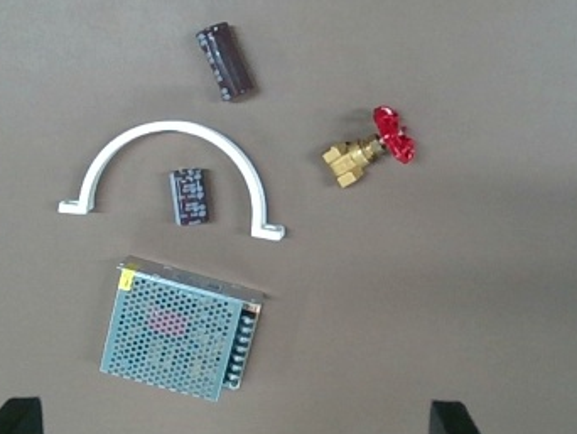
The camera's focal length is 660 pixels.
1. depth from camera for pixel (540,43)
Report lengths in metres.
I'd say 0.554 metres.
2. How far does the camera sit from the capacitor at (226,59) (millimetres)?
The capacitor at (226,59) sits about 542 millimetres away.
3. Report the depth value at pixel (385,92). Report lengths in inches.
Somewhere near 22.3 inches.
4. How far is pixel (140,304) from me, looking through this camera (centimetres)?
Maybe 57.4 centimetres.
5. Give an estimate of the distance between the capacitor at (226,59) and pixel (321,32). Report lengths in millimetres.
Close to 85 millimetres.
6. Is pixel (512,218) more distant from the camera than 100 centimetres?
No.
